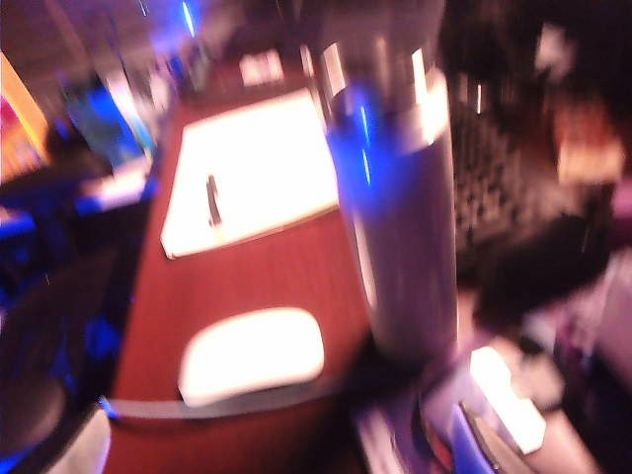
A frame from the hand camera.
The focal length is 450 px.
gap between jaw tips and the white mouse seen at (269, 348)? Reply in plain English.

The white mouse seen at (269, 348) is located 10in from the end effector's fingertips.

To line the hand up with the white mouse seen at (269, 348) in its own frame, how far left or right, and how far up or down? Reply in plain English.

The in-plane displacement from the gripper axis to the white mouse seen at (269, 348) amounts to 1in left and 7in down.

